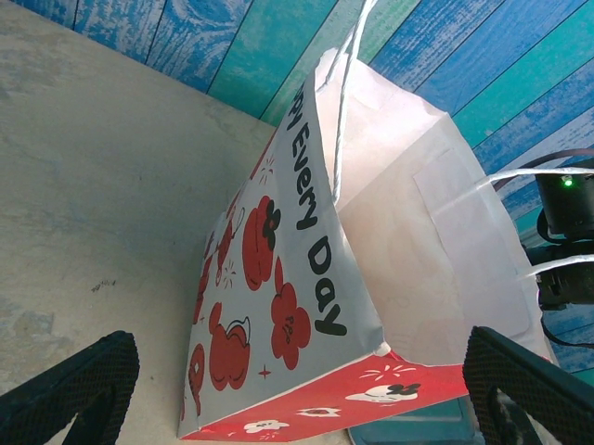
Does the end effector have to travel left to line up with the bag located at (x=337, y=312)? No
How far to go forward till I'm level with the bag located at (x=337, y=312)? 1.6 inches
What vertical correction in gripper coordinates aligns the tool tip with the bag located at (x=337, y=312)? 0.9 inches down
